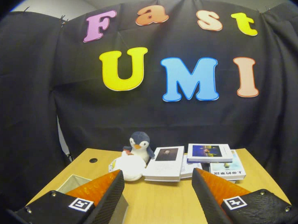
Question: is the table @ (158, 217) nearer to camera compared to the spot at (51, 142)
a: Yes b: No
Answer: a

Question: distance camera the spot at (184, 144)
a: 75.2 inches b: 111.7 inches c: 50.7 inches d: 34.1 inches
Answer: d

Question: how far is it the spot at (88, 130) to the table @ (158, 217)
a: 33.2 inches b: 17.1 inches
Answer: a

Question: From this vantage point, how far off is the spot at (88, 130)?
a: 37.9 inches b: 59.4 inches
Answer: a

